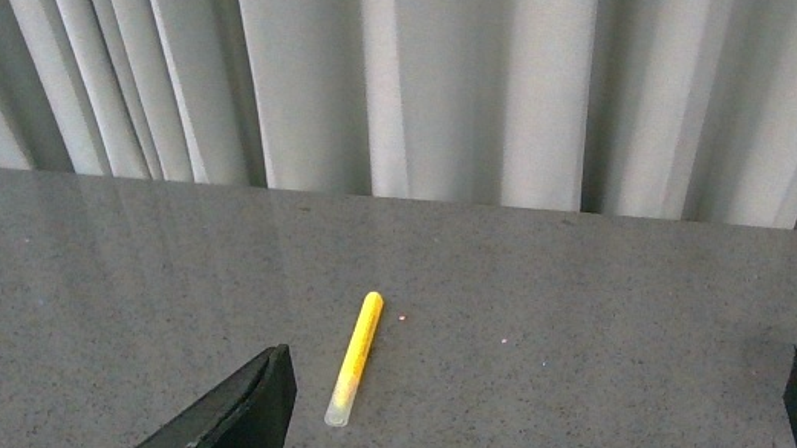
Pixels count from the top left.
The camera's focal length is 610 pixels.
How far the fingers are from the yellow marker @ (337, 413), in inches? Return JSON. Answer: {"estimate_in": 13.3}
